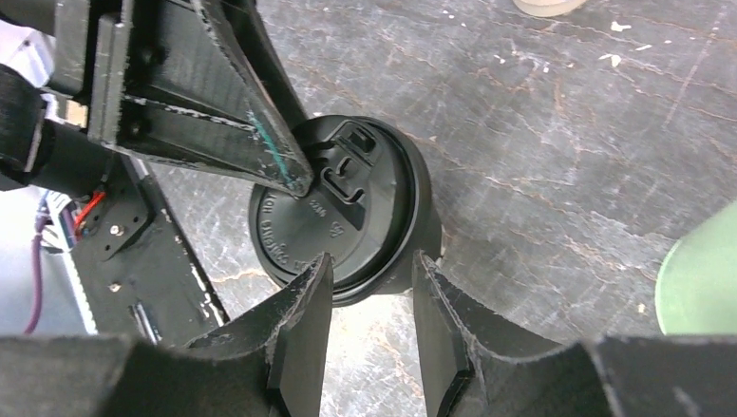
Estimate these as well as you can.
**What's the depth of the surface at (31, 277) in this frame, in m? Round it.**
The surface at (31, 277) lies at roughly 0.44 meters from the camera.

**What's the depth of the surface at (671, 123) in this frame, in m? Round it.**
The surface at (671, 123) lies at roughly 0.24 meters from the camera.

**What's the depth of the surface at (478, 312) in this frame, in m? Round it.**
The surface at (478, 312) lies at roughly 0.09 meters from the camera.

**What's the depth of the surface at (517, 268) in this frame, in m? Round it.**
The surface at (517, 268) lies at roughly 0.25 meters from the camera.

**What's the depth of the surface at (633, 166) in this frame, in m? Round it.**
The surface at (633, 166) lies at roughly 0.24 meters from the camera.

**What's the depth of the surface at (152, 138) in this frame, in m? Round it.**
The surface at (152, 138) lies at roughly 0.18 meters from the camera.

